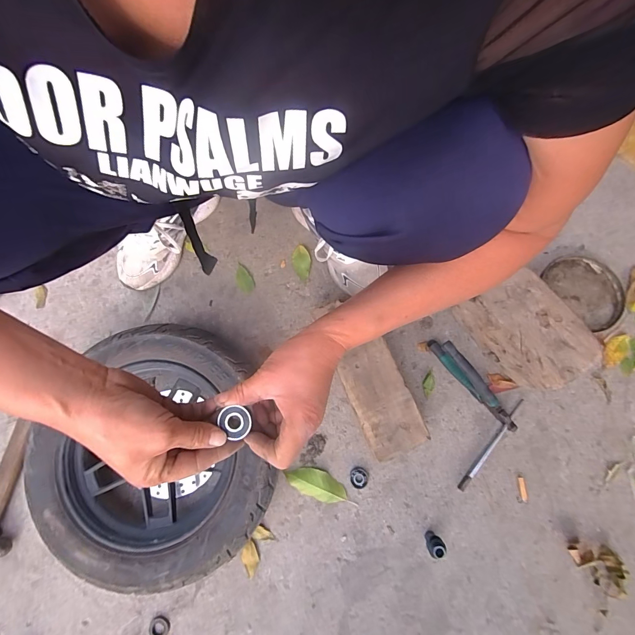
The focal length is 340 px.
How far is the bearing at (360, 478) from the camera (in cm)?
57.1
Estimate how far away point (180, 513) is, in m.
0.500
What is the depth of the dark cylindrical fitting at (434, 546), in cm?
52.9
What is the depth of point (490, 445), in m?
0.572
